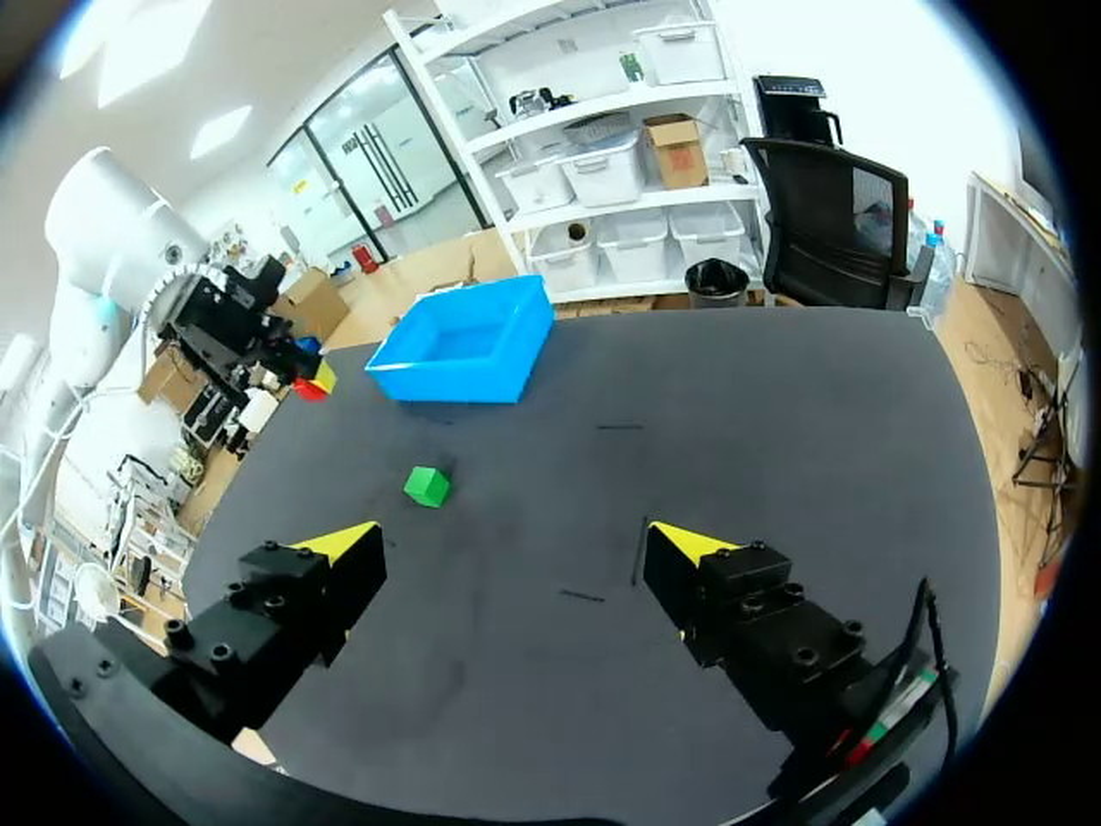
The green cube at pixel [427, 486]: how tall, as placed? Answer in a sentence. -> It stands 2.9 cm high.
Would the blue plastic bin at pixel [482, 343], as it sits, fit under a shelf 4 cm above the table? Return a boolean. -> False
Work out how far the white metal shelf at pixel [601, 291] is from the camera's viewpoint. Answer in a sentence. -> The white metal shelf at pixel [601, 291] sits about 157.2 cm away.
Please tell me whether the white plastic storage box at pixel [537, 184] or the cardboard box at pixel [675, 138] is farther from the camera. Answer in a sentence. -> The white plastic storage box is further away.
